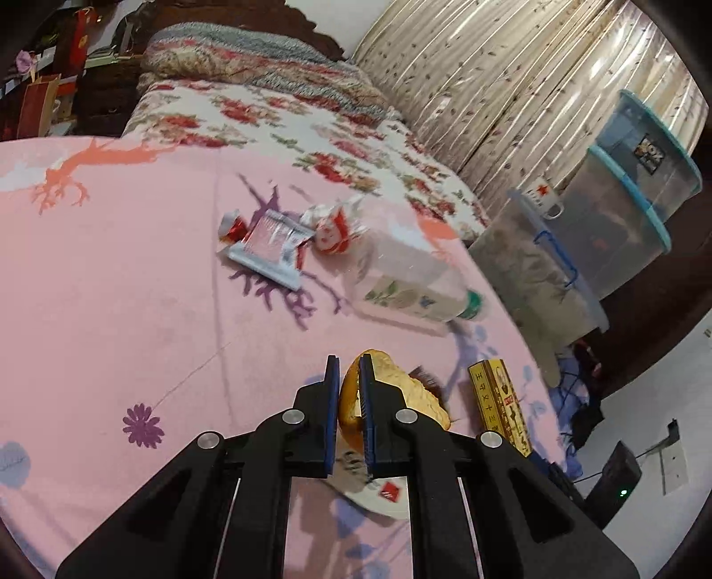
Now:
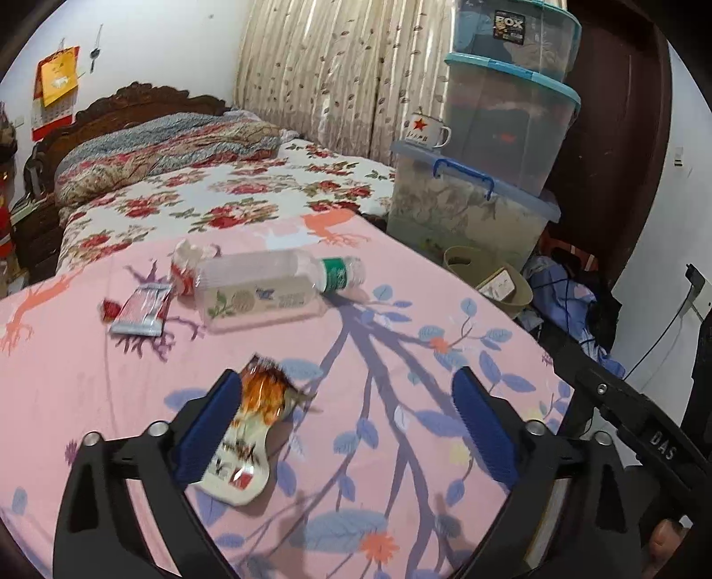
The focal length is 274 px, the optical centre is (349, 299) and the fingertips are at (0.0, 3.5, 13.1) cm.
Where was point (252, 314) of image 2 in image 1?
[399, 312]
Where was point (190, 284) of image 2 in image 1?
[340, 246]
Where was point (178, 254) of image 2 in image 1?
[351, 211]
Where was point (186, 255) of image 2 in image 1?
[358, 216]
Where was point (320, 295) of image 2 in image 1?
[452, 318]
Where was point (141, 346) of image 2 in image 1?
[270, 295]
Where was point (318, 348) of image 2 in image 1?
[444, 369]
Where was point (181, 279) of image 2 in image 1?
[341, 238]
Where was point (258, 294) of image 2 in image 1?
[421, 300]
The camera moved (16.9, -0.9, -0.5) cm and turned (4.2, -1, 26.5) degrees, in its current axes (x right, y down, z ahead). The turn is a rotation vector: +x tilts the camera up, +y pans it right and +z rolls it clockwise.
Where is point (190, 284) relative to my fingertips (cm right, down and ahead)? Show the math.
Same point in image 1: (340, 246)
Lens distortion: too large to triangulate
Depth ~ 28.7 cm
Right of the camera ~ -19.0 cm
Down from the camera ~ -1.8 cm
Offset = (right, down, depth) - fingertips = (-19.0, -1.8, 28.7) - (0.0, 3.5, 13.1) = (-19.0, -5.3, 15.6) cm
Between the fingers? no
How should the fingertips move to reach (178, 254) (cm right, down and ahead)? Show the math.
Same point in image 1: (351, 211)
Lens distortion: too large to triangulate
Depth ~ 26.9 cm
Right of the camera ~ -19.7 cm
Down from the camera ~ -5.1 cm
Offset = (right, down, depth) - fingertips = (-19.7, -5.1, 26.9) - (0.0, 3.5, 13.1) = (-19.7, -8.6, 13.8) cm
Between the fingers? no
